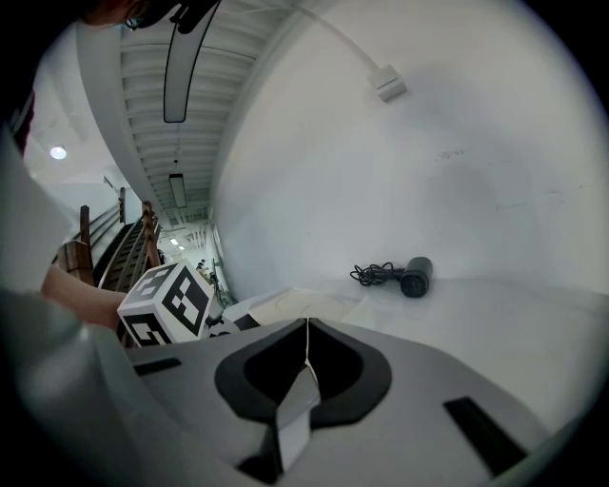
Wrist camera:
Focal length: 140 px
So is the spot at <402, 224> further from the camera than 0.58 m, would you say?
No
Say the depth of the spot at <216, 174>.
1.957 m from the camera.
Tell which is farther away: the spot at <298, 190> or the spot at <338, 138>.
Probably the spot at <298, 190>.
